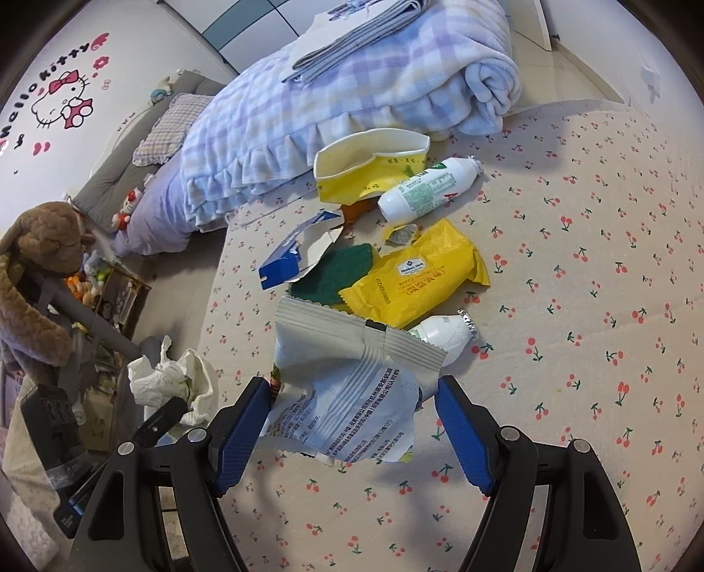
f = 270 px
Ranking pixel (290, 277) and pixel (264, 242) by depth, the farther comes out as pixel (264, 242).
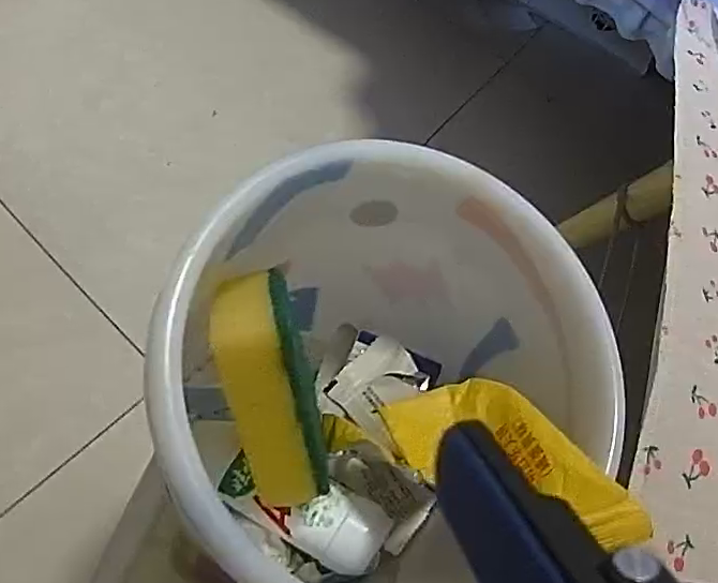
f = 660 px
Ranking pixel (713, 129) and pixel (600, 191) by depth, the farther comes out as pixel (600, 191).
